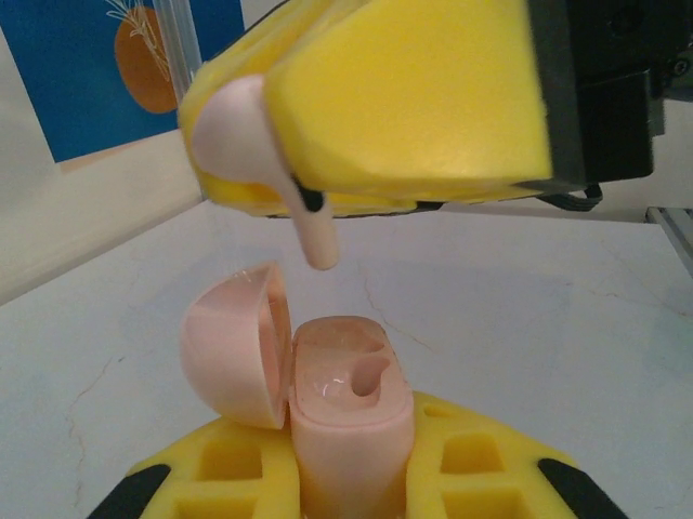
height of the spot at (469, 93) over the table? about 9 inches
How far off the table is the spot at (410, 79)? about 9 inches
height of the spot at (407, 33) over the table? about 9 inches
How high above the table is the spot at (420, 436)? about 7 inches
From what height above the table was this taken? about 9 inches
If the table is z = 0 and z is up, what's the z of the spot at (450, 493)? about 7 inches
